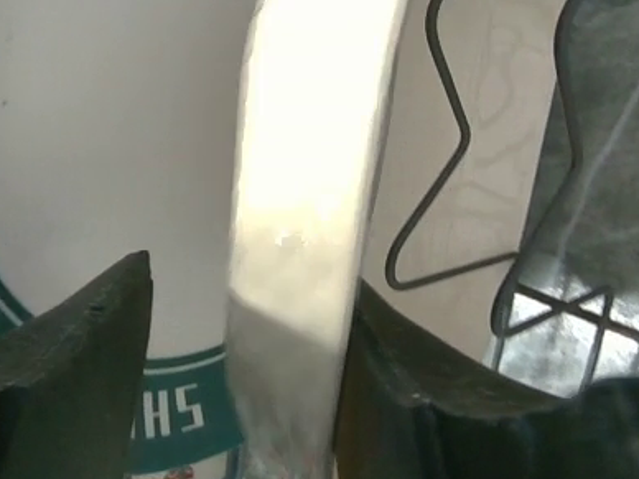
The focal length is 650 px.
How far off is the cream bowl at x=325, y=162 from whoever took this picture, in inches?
4.0 inches
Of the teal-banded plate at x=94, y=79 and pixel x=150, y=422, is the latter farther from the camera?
yes
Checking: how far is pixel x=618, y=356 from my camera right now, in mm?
228 millimetres
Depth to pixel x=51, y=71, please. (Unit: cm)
13.3 centimetres
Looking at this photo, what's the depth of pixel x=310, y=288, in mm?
108 millimetres
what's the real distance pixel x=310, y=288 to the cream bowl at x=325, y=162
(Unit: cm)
2.2 centimetres
